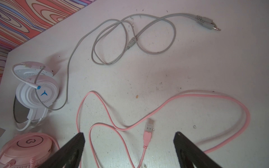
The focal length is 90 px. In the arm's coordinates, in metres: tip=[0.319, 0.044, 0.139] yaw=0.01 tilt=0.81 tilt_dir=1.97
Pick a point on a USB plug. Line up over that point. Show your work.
USB plug: at (148, 131)
Where the gripper would land: (148, 123)
Error right in the image ≈ -0.001 m
Error up in the image ≈ -0.014 m
Image right, in the arm's axes = (cos(yaw), sin(yaw)) = (cos(0.01), sin(0.01)) = (1.000, 0.010)
Image up, in the arm's axes = (-sin(yaw), cos(yaw)) = (-0.010, 1.000)
Move = error right × image right + error up × image up = -0.001 × (1.000, 0.010) + (-0.014) × (-0.010, 1.000) = (-0.001, -0.014) m
New position = tip + move = (0.319, 0.044) + (-0.001, -0.014) = (0.318, 0.030) m
Length of the move = √((-0.001)² + (-0.014)²) = 0.014 m
Lined up before moving (within 0.02 m)? 0.014 < 0.02, so yes
